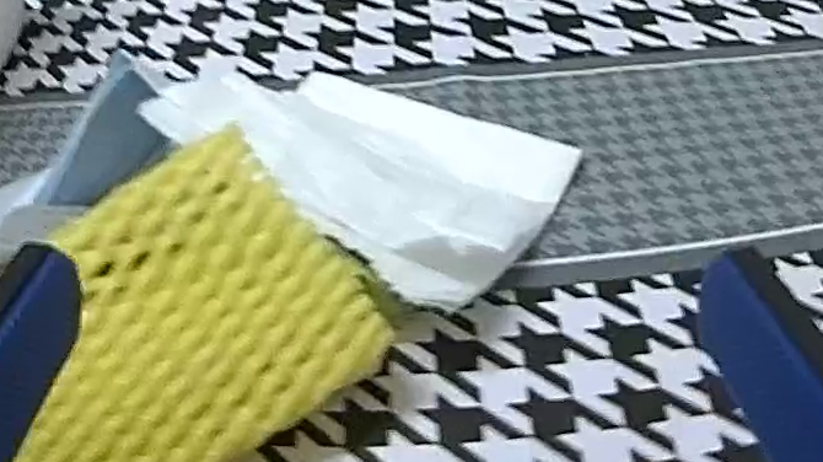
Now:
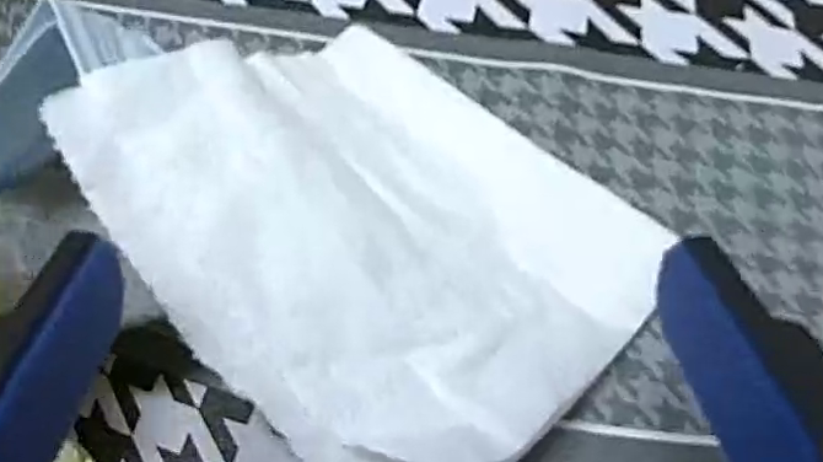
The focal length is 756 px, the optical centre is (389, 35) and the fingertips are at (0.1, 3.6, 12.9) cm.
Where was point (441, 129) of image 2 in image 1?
[392, 120]
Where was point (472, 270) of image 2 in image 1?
[440, 180]
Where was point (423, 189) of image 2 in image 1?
[392, 149]
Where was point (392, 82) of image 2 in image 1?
[352, 98]
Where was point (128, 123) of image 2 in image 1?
[201, 116]
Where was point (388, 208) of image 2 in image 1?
[376, 155]
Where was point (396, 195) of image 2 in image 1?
[378, 150]
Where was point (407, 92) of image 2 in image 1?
[364, 102]
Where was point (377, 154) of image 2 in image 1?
[357, 135]
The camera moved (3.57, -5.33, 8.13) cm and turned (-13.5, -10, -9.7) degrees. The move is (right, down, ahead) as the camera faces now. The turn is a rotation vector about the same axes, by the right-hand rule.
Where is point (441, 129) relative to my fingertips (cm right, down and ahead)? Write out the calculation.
Match in image 1: (392, 120)
Lens distortion: small
Corrected for the turn = (392, 120) rotated by (13.5, 10, 9.7) degrees = (526, -48)
Parallax in y = -48 - 129 = -177 px
Pixels from centre = -48 - 35 = -83 px
Depth = (focal length * move down - pixels from centre * move ahead) / parallax = (756 * (-5.33) - (-83) * 8.13) / (-177) = (-4029.48 - (-674.79)) / (-177) = -3354.69 / (-177) = 19.0 cm
Right of the camera = (x - centre x) * depth / focal length = (441 - 389) * 19.0 / 756 = 1.3 cm
Down from the camera = (y - centre y) * depth / focal length = (129 - 35) * 19.0 / 756 = 2.4 cm
From the fingertips = (right, down, depth) - fingertips = (1.3, 2.4, 19.0) - (0.1, 3.6, 12.9) = (1.2, -1.2, 6.1) cm
Would closing now pinch that exact spot? no
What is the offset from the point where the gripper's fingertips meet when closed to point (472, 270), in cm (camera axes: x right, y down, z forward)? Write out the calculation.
Match in image 1: (440, 180)
Lens distortion: small
Corrected for the turn = (440, 180) rotated by (13.5, 10, 9.7) degrees = (563, 20)
Parallax in y = 20 - 270 = -250 px
Pixels from centre = 20 - 35 = -15 px
Depth = (focal length * move down - pixels from centre * move ahead) / parallax = (756 * (-5.33) - (-15) * 8.13) / (-250) = (-4029.48 - (-121.95)) / (-250) = -3907.53 / (-250) = 15.6 cm
Right of the camera ~ 1.8 cm
Down from the camera ~ 5.0 cm
From the fingertips = (right, down, depth) - fingertips = (1.8, 5.0, 15.6) - (0.1, 3.6, 12.9) = (1.7, 1.4, 2.7) cm
Would closing now pinch that exact spot? no
